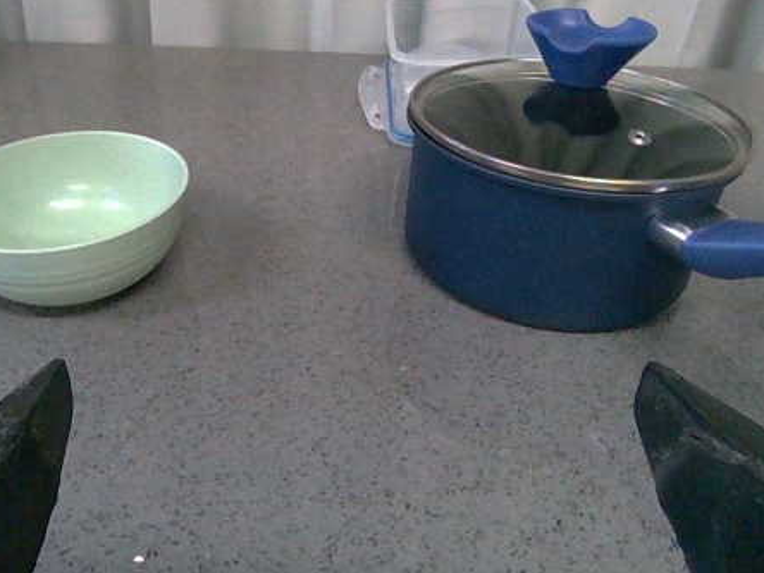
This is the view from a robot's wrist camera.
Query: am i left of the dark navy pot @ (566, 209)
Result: Yes
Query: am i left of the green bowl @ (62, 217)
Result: No
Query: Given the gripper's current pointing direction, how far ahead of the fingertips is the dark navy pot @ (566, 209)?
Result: 19.5 cm or so.
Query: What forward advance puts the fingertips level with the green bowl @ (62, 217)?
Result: Approximately 29.2 cm.
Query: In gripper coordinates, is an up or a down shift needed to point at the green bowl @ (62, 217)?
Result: It's down.
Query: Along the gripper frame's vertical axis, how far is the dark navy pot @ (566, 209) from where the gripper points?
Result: It's 7.8 cm down in the gripper's frame.
